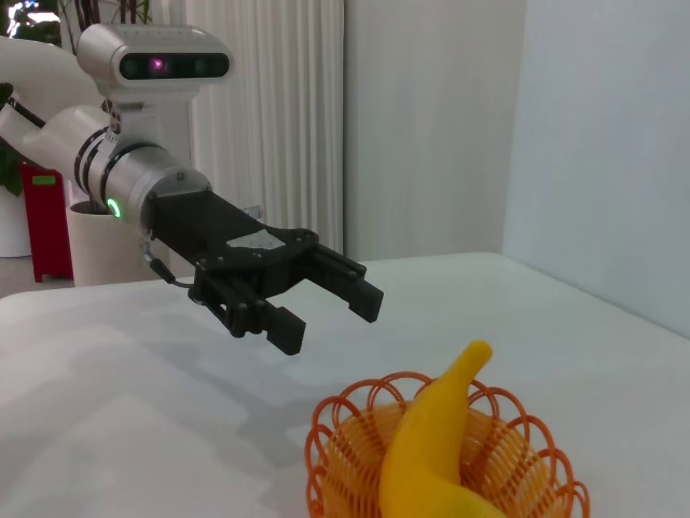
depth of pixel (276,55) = 1.84 m.
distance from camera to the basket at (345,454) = 0.34 m.
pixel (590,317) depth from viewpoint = 0.62 m.
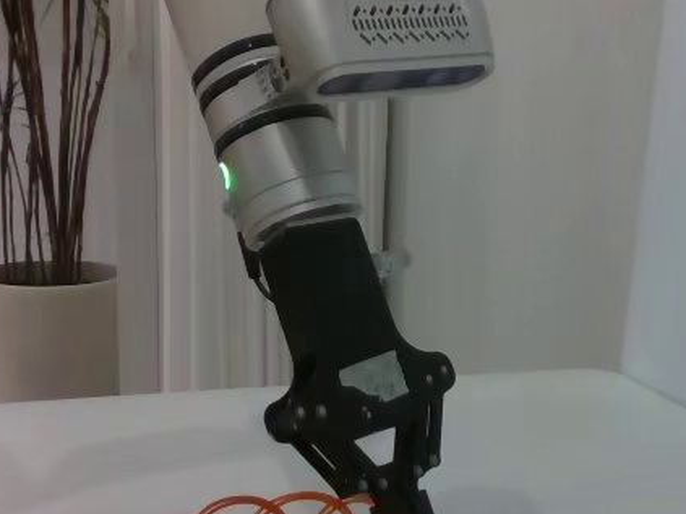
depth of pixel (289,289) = 0.38 m.
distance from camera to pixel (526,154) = 1.38 m.
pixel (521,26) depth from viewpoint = 1.40 m.
